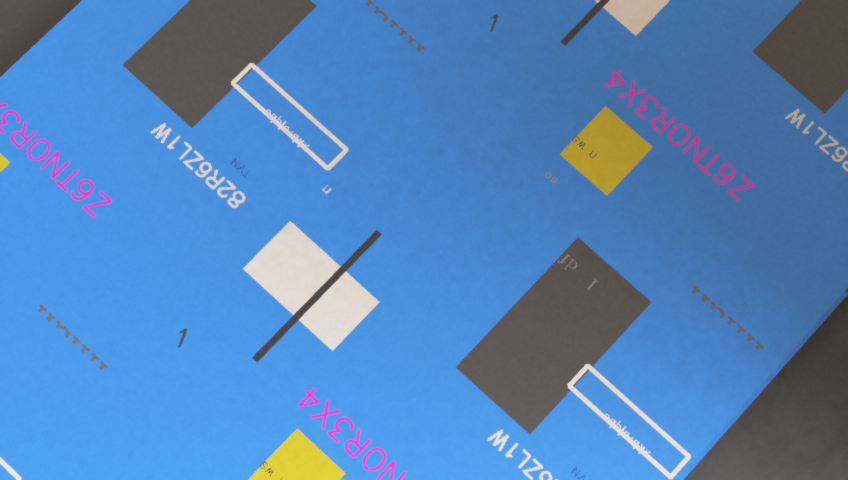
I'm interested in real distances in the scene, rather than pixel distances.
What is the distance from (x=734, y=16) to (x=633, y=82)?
1.04 inches

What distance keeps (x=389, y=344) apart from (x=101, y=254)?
0.060 meters

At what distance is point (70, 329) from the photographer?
0.409 meters

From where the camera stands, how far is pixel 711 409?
1.352 ft

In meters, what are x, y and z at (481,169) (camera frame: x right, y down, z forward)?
(0.012, -0.014, 0.423)

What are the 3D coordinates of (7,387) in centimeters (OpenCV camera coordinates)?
(-8.1, 2.9, 40.5)

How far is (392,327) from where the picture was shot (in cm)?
41.3

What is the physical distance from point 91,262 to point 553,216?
0.093 meters

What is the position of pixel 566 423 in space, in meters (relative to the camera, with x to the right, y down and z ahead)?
(0.028, 0.036, 0.410)

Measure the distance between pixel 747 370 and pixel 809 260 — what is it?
0.027 m

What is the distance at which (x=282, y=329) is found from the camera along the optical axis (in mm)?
412

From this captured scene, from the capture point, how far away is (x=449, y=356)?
412mm

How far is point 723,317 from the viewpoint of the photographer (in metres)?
0.417

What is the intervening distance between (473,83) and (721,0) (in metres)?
0.056

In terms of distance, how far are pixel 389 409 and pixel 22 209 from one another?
0.273 feet

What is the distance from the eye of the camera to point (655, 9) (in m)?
0.435

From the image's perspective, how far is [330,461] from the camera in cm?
40.5

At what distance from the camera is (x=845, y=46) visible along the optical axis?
435mm
